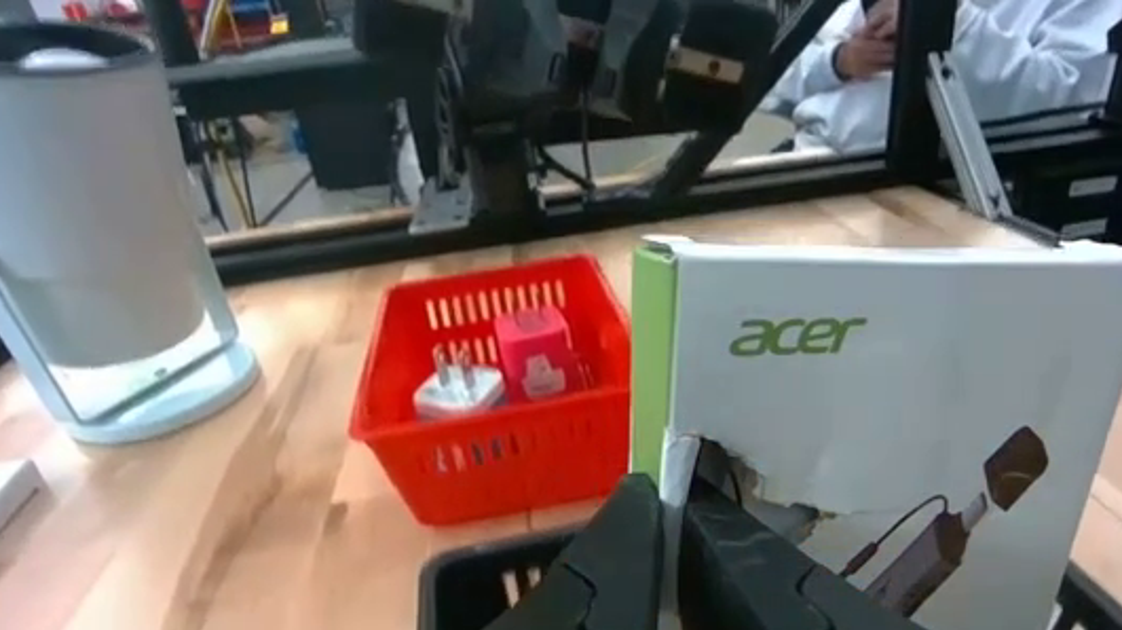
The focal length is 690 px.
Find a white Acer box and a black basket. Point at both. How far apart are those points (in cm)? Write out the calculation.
White Acer box: pixel (896, 373), depth ≈ 9.9 cm
Black basket: pixel (478, 578), depth ≈ 18.3 cm
Gap across the image ≈ 9.3 cm
Depth gap = 18.3 - 9.9 = 8.4 cm
Total distance = √(gap across the image² + depth gap²) = √(9.3² + 8.4²) = 12.5 cm
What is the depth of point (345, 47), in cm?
86.6
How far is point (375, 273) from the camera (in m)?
0.552
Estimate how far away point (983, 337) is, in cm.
9.9
